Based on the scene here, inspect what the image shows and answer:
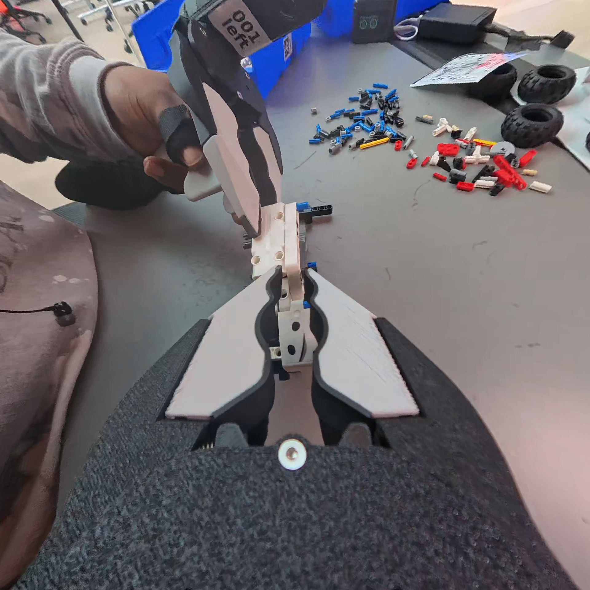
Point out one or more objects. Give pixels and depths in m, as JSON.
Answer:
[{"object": "grey table", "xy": [415, 319], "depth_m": 0.217}, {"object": "printed sheet", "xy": [463, 68], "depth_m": 0.355}, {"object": "blue bin", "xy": [281, 54], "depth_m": 0.431}, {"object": "black beam", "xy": [316, 209], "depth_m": 0.283}, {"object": "white Lego assembly", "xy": [276, 245], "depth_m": 0.162}]

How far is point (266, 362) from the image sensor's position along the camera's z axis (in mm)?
77

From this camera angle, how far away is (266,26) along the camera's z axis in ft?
0.595

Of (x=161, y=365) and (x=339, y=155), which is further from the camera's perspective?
(x=339, y=155)

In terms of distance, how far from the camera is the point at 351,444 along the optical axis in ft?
0.186

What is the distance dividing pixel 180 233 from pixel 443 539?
0.333m

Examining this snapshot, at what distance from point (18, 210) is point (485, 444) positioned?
401 mm

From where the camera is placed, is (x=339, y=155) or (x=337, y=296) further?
(x=339, y=155)

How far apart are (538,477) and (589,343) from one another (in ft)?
0.362

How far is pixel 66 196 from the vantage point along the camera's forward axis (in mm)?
360

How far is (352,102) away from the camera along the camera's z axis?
1.283 feet

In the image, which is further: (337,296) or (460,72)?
(460,72)

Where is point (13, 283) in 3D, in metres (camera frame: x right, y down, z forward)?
(-0.252, -0.011, 0.221)

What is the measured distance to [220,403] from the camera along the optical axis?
0.065m

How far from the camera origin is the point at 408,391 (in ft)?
0.226

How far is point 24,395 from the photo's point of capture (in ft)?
0.623

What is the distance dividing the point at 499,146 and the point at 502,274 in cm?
18.0

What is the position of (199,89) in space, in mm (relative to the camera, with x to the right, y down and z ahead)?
(-60, -128, 154)
